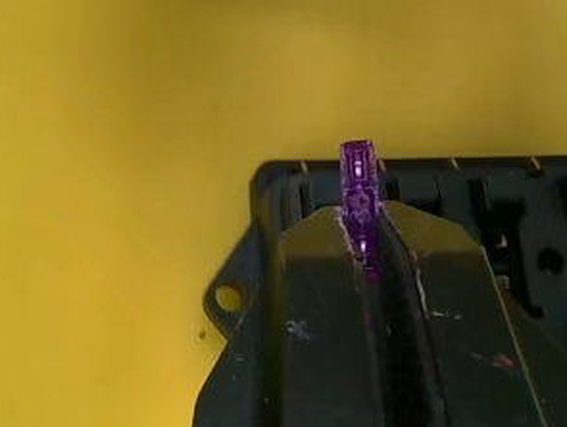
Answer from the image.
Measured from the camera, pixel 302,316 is 6.9 centimetres away.
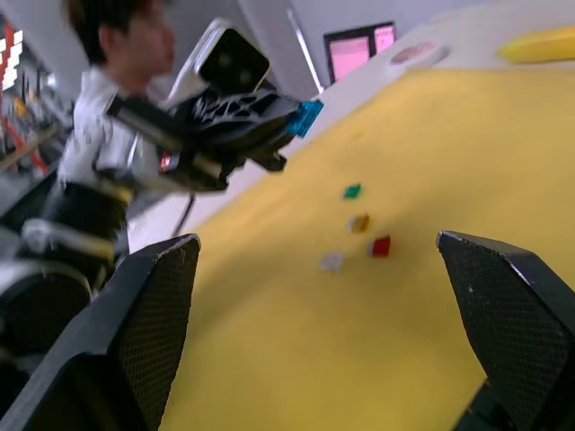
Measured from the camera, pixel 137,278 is 6.8 centimetres away.
